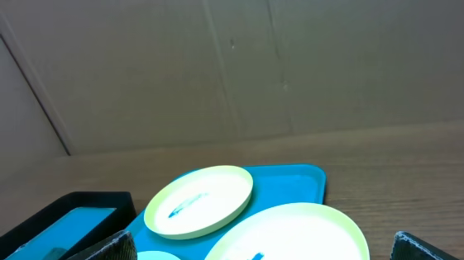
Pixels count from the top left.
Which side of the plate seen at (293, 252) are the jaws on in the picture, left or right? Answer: Left
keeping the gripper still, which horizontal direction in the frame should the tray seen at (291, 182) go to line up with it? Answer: Left
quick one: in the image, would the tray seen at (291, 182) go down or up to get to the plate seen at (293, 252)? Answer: Down
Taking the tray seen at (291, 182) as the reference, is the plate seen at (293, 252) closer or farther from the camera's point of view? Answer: Closer
